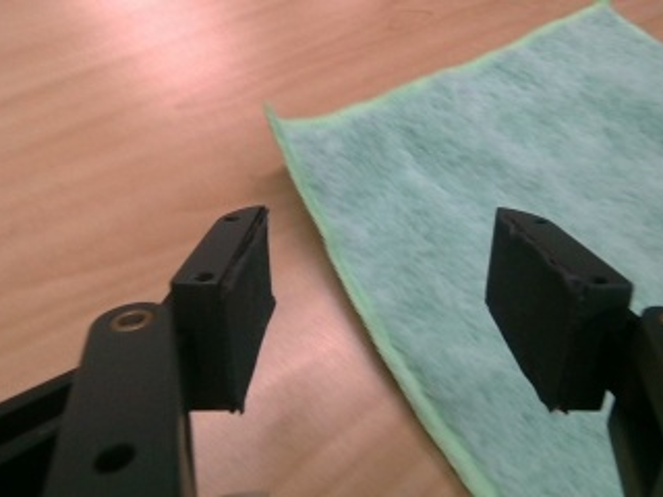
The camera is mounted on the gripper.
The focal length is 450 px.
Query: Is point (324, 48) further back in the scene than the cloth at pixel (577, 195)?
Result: Yes.
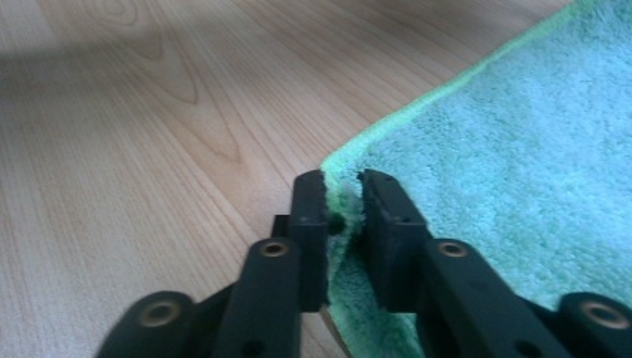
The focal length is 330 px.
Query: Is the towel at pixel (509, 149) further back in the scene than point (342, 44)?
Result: No.
